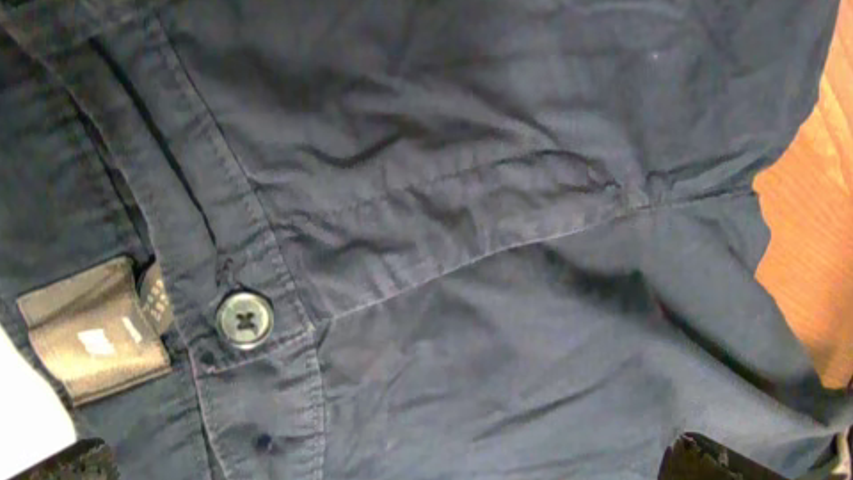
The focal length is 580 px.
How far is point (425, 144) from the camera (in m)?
0.207
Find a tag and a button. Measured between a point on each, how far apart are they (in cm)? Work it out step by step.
Tag: pixel (93, 335), depth ≈ 17.0 cm
Button: pixel (242, 312), depth ≈ 18.8 cm
Offset in the image plane ≈ 4.0 cm
Depth offset = 18.8 − 17.0 = 1.8 cm
Distance = √(offset in the image plane² + depth offset²) = √(4.0² + 1.8²) = 4.4 cm
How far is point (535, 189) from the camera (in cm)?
23.4
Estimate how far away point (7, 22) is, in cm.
13.8
